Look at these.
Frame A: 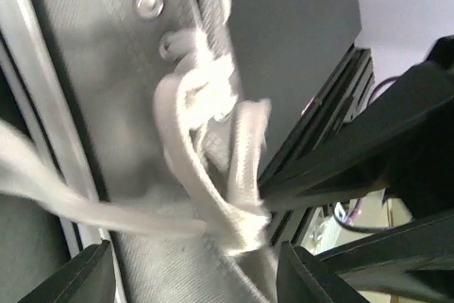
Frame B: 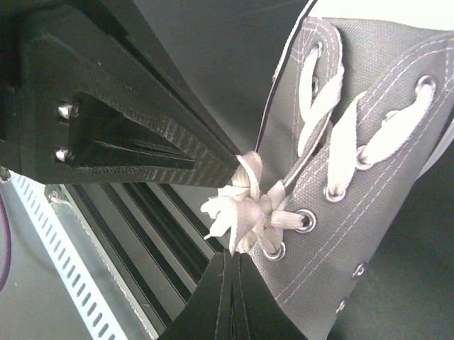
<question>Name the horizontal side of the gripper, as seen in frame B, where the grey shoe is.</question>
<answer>right</answer>
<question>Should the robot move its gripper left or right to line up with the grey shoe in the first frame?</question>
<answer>left</answer>
